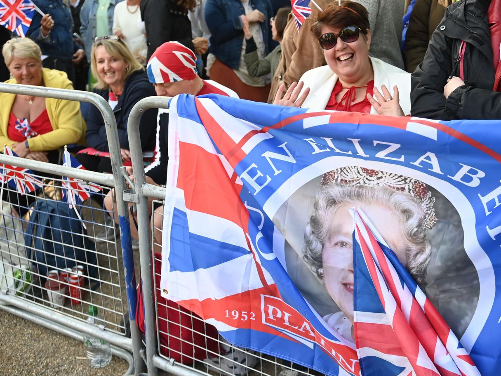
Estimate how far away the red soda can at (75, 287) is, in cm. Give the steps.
Edges: (75, 267), (75, 304)
Actual size ≈ 23.3 cm
Size in pixels = 304 - 267 = 37 px
Focal length ≈ 590 px
Distance from the camera = focal length · actual size / size in pixels = 590 · 23.3 / 37 = 371.5 cm
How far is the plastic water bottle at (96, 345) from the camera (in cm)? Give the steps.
Edges: (89, 306), (107, 365)
Actual size ≈ 35.5 cm
Size in pixels = √((107 - 89)² + (365 - 306)²) = 62 px
Distance from the camera = focal length · actual size / size in pixels = 590 · 35.5 / 62 = 337.8 cm
